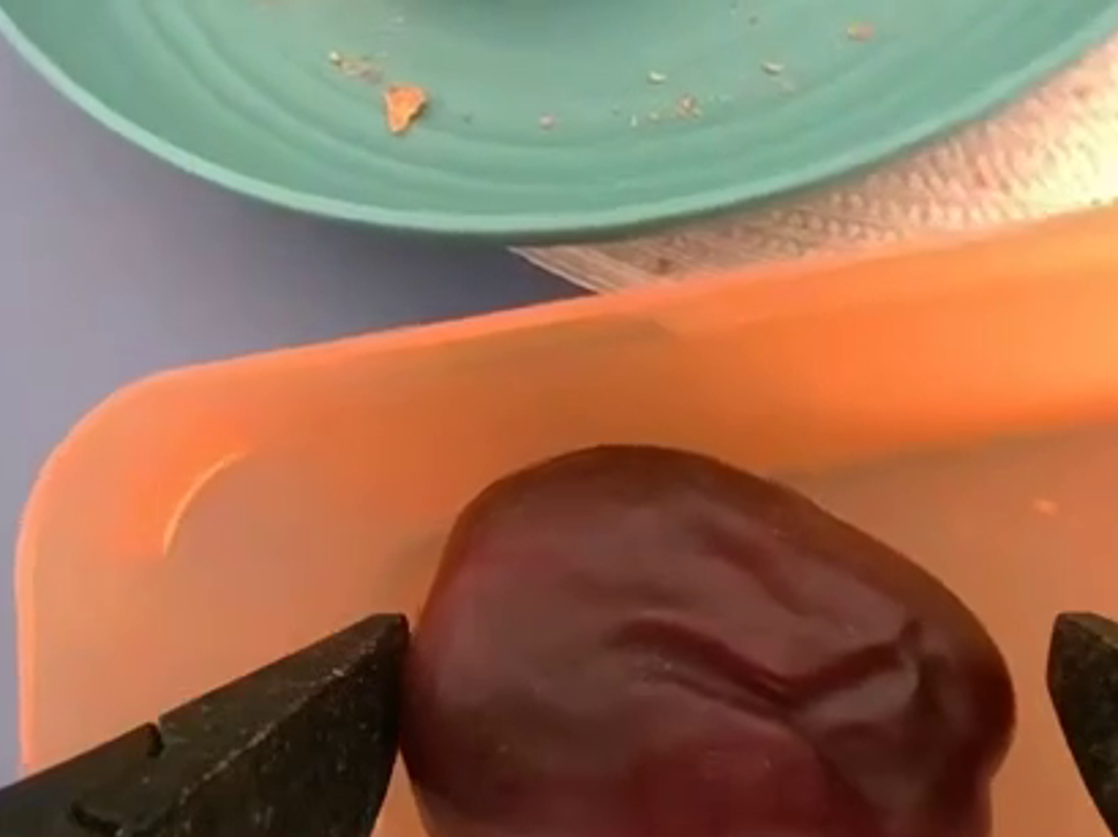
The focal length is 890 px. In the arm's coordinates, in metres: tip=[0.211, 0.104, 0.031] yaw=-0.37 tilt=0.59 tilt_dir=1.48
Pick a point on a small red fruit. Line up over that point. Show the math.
Small red fruit: at (704, 693)
Where the gripper would land: (728, 646)
Gap right in the image ≈ -0.001 m
Gap up in the image ≈ -0.006 m
Image right, in the arm's axes = (cos(yaw), sin(yaw)) = (cos(-0.37), sin(-0.37)) = (0.932, -0.362)
Image up, in the arm's axes = (-sin(yaw), cos(yaw)) = (0.362, 0.932)
Move = gap right * image right + gap up * image up = -0.001 * (0.932, -0.362) + (-0.006) * (0.362, 0.932) = (-0.003, -0.005) m
New position = tip + move = (0.211, 0.104) + (-0.003, -0.005) = (0.208, 0.099) m
Distance to move = sqrt((-0.003)^2 + (-0.005)^2) = 0.006 m
Lined up already (within 0.02 m)? 0.006 < 0.02, so yes
